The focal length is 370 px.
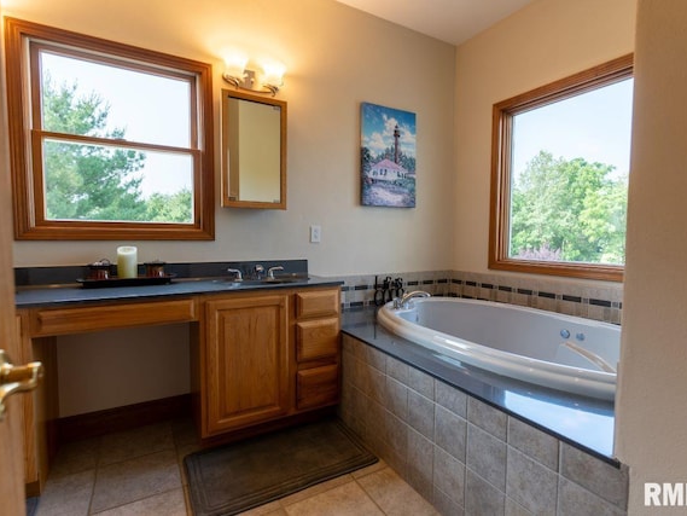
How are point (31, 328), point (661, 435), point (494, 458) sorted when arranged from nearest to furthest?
point (661, 435)
point (494, 458)
point (31, 328)

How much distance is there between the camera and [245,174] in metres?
2.29

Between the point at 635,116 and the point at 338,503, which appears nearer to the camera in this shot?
the point at 635,116

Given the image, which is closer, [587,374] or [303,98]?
[587,374]

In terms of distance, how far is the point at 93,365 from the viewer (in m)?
2.07

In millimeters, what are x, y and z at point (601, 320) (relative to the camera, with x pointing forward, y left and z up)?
(2142, -1536, -373)

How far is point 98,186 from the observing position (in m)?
2.06

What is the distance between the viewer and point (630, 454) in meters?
0.67

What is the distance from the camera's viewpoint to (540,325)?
91.7 inches

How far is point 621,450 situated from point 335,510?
1.20 meters

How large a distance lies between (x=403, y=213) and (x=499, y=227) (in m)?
0.74

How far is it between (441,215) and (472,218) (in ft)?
0.86

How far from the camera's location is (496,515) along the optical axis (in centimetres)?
126

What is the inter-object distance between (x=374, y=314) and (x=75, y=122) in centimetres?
204

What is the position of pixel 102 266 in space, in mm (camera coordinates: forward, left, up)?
(1925, 1224, -43)

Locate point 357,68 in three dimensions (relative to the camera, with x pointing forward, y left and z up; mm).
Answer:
(2693, -110, 1382)

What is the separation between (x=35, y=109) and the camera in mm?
1918

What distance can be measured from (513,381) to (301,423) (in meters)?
1.28

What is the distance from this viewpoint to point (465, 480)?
4.51 ft

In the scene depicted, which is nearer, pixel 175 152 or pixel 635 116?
pixel 635 116

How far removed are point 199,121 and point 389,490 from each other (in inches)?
87.2

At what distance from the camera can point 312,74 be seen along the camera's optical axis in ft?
8.30

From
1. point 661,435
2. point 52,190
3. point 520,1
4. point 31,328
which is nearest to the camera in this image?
point 661,435
